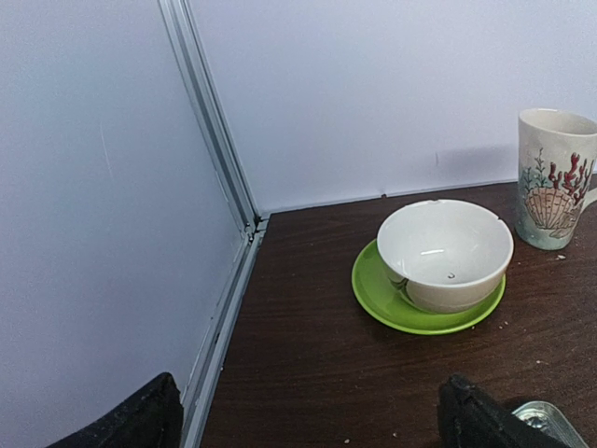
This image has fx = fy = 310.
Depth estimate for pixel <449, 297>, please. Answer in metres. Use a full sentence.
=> Looking through the camera, pixel <449, 297> is about 0.211 metres away.
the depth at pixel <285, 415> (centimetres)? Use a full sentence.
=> Pixel <285, 415> is at a depth of 21.7 centimetres.
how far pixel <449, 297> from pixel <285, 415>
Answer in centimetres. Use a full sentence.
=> Pixel <449, 297> and pixel <285, 415> are 15.4 centimetres apart.
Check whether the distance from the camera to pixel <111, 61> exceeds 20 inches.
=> no
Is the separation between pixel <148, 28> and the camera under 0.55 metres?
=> yes
